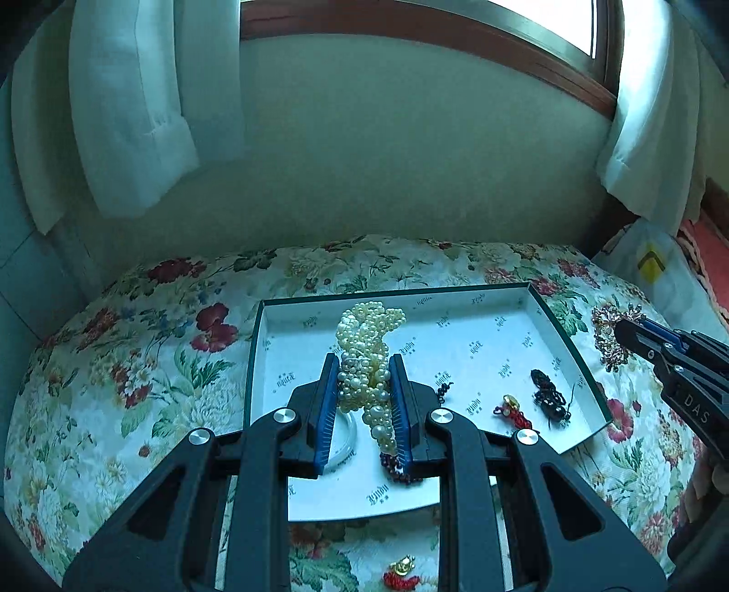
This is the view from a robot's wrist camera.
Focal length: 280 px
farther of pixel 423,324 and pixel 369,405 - pixel 423,324
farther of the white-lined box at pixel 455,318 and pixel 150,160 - the white-lined box at pixel 455,318
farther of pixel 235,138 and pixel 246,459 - pixel 235,138
